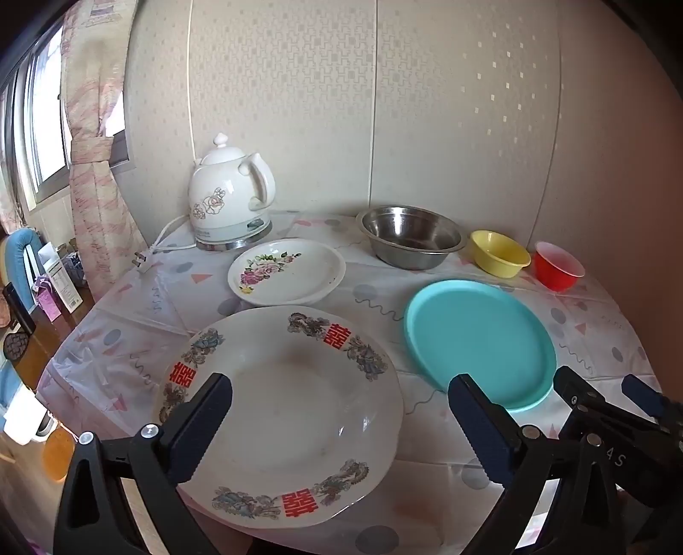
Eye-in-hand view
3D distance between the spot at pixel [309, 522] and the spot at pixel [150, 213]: 0.78 m
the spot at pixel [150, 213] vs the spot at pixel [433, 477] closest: the spot at pixel [433, 477]
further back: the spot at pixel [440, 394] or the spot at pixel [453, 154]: the spot at pixel [453, 154]
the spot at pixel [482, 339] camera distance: 0.27 m
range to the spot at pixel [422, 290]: 0.32 m
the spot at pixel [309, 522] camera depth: 0.11 m
